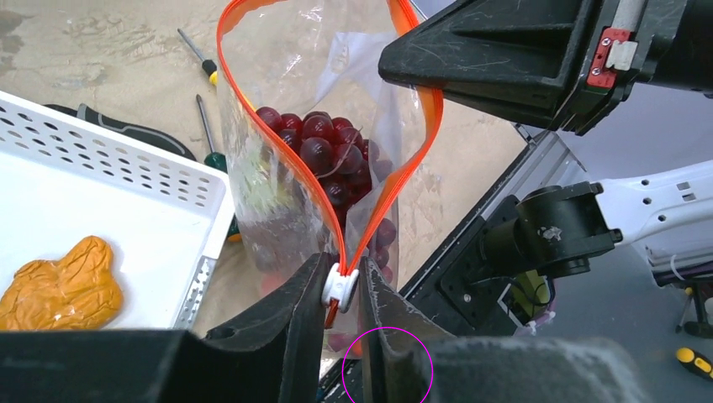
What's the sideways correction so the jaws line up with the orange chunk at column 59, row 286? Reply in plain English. Roughly 0.208 m to the left.
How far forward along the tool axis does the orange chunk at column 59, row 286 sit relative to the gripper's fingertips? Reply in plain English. The orange chunk at column 59, row 286: 0.046 m.
